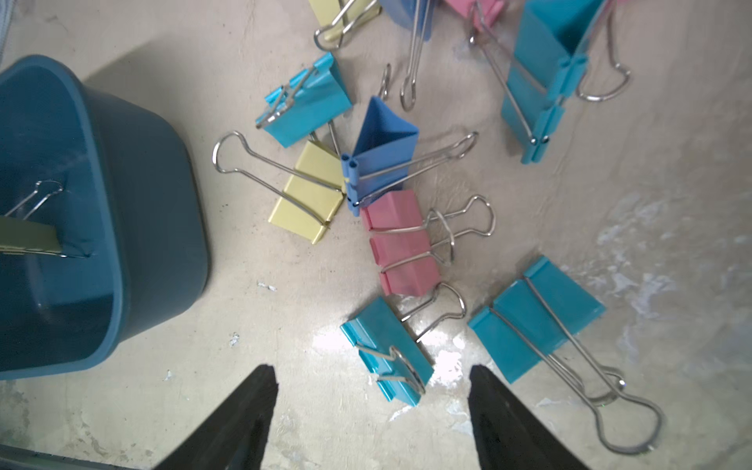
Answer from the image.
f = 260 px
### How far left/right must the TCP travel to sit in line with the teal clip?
right: 0.7 cm

